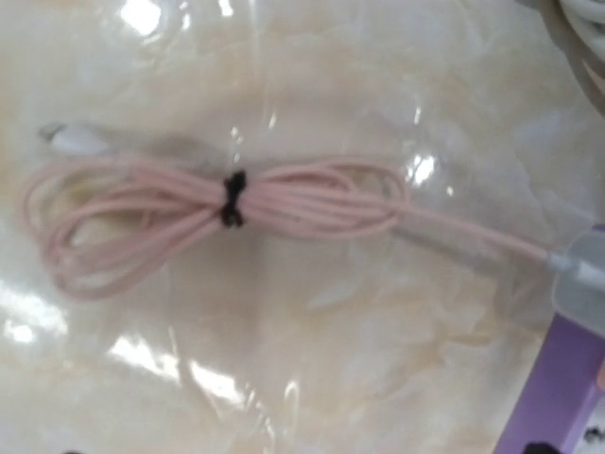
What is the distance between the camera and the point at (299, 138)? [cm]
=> It's 14.3 centimetres away.
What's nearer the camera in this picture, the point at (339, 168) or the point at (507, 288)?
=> It looks like the point at (339, 168) is nearer.
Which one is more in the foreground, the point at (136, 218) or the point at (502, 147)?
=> Closer: the point at (136, 218)
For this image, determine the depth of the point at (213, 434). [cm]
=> Roughly 15.6 centimetres.
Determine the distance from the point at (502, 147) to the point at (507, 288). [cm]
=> Approximately 5.4 centimetres.
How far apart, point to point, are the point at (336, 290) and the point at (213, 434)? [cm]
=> Somewhere around 6.5 centimetres.
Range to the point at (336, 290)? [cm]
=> I'd say 15.7 centimetres.
